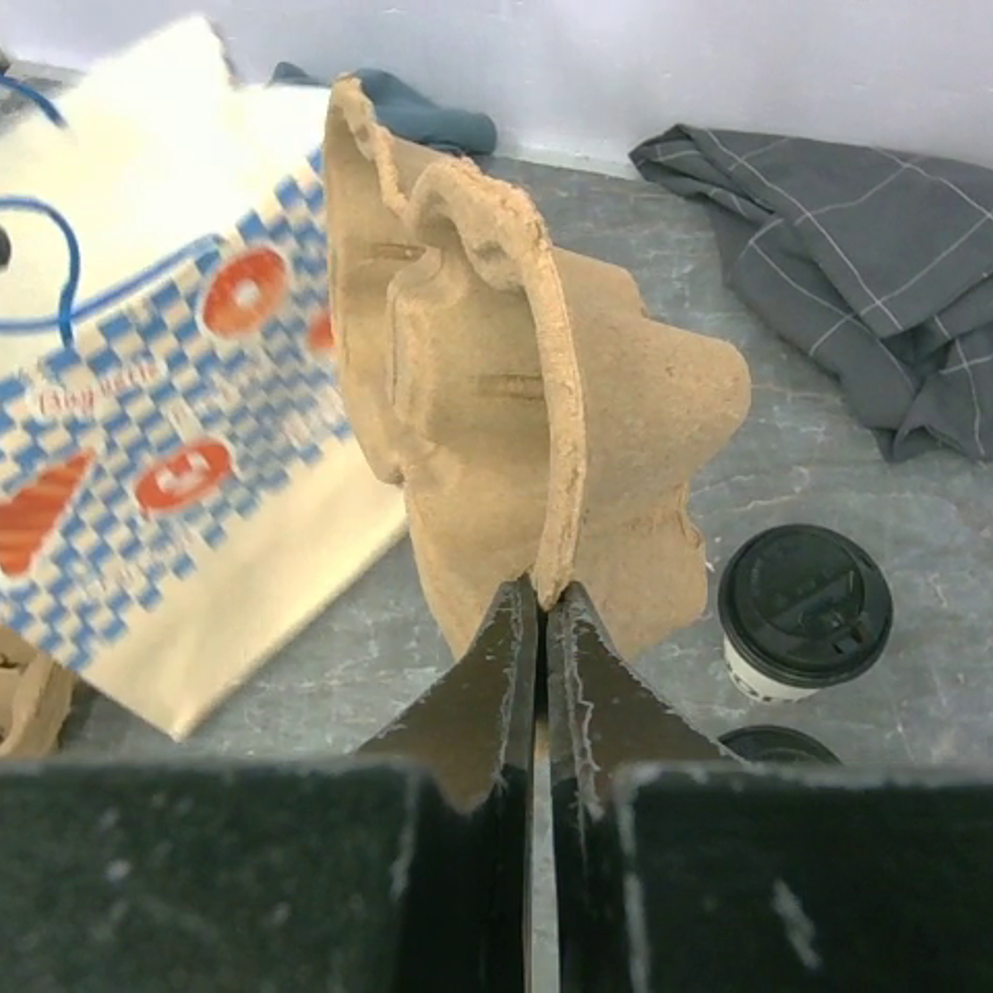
1. Let's figure out how wide the black lid at x=805, y=600 is. Roughly is fine.
Approx. 3 in
2. Report the point-to-point distance between the black lid at x=805, y=600 and the grey cloth at x=903, y=257. Roughly is fine.
Approx. 12 in
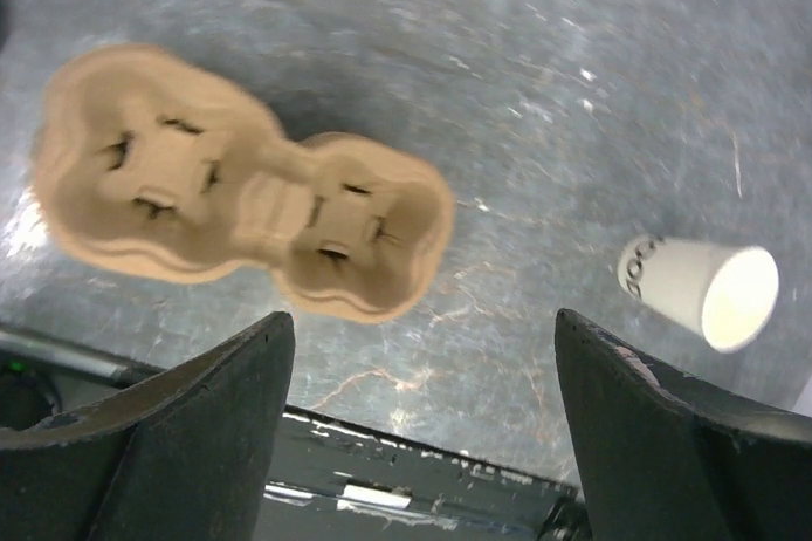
3. Let's figure out how wide the paper cup is. Roughly is fine.
Approx. 3 in
